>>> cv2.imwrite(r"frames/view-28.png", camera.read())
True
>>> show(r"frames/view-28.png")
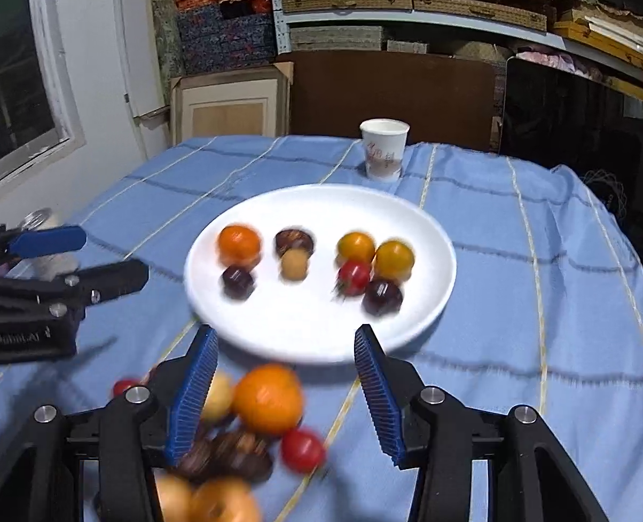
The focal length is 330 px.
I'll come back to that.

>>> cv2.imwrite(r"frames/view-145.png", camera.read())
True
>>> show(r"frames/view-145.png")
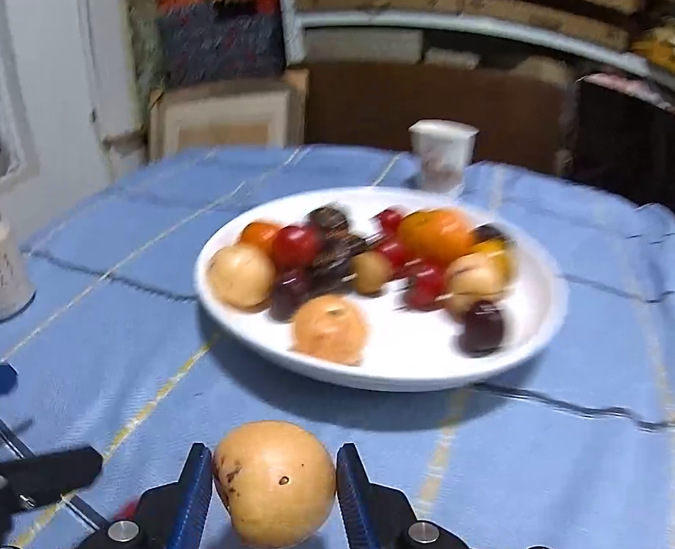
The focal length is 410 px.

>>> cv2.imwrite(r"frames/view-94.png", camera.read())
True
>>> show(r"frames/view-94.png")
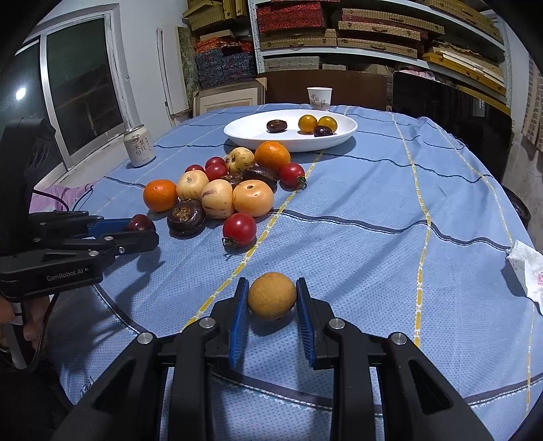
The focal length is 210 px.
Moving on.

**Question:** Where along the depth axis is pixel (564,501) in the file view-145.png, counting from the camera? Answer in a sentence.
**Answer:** The camera sees pixel (564,501) in the file view-145.png at a depth of 15.6 centimeters.

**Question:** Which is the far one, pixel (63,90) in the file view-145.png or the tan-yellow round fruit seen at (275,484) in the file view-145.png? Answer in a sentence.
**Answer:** Comparing how far pixel (63,90) in the file view-145.png and the tan-yellow round fruit seen at (275,484) in the file view-145.png are from the camera, the farther is pixel (63,90) in the file view-145.png.

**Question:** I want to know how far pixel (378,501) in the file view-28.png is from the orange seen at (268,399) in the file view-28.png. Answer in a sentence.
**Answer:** The distance separating pixel (378,501) in the file view-28.png and the orange seen at (268,399) in the file view-28.png is roughly 10.0 centimeters.

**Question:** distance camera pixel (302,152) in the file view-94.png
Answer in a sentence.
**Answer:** The scene depth at pixel (302,152) in the file view-94.png is 32.6 centimeters.

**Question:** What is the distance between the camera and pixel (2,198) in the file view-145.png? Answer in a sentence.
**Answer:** The range from the camera to pixel (2,198) in the file view-145.png is 99.9 centimeters.

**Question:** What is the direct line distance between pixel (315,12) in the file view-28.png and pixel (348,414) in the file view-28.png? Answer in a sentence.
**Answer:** The estimated distance from pixel (348,414) in the file view-28.png to pixel (315,12) in the file view-28.png is 139.4 centimeters.

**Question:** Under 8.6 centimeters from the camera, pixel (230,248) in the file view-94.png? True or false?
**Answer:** False.

